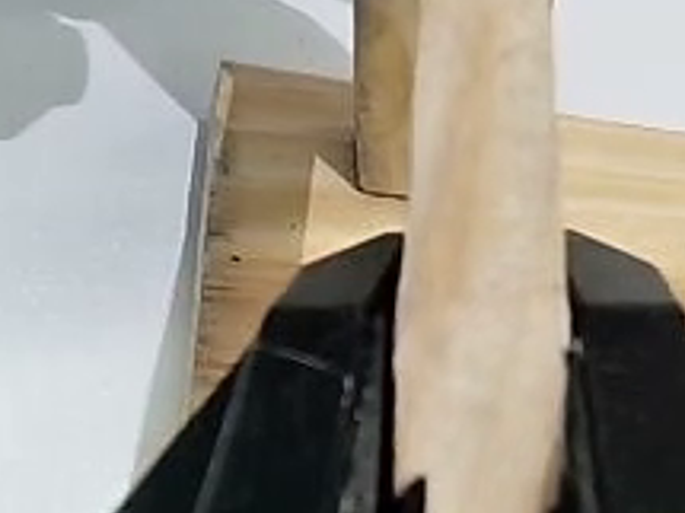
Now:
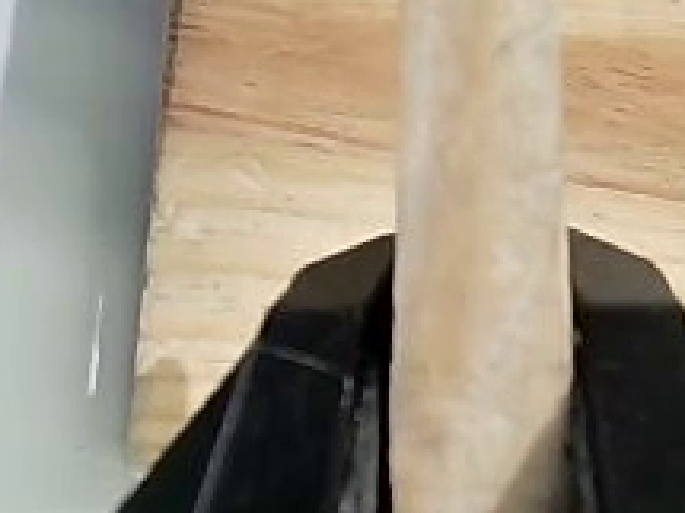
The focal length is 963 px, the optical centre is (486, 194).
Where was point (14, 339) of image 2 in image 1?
hidden
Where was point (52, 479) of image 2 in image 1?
hidden
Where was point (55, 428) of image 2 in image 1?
hidden
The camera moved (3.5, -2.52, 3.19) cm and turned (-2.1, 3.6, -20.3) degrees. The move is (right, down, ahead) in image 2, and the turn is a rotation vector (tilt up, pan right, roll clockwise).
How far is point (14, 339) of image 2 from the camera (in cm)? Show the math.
Same point in image 1: hidden, so can't triangulate
Depth ≈ 18.2 cm
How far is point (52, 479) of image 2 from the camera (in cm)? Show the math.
Same point in image 1: hidden, so can't triangulate
Depth ≈ 17.9 cm
